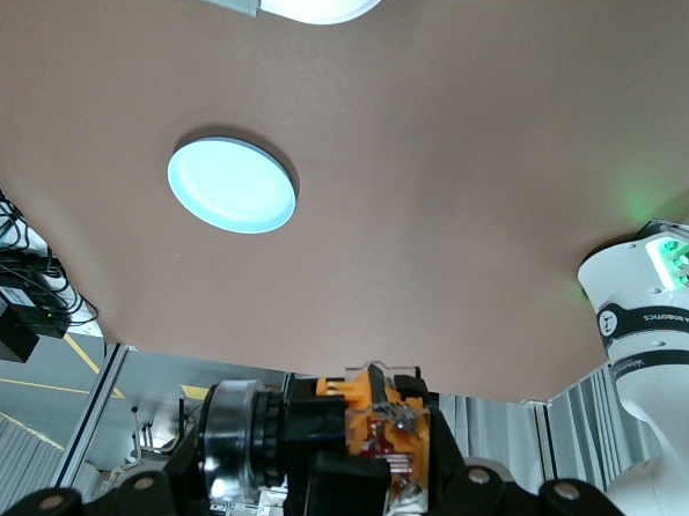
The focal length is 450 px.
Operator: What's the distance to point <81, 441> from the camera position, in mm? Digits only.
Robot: 1089
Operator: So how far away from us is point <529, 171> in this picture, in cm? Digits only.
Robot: 58.7
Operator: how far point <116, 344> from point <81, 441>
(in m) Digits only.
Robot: 0.248
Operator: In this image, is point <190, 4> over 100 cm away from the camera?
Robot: no
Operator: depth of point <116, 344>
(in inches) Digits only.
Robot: 47.5
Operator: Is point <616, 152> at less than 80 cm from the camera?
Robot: yes
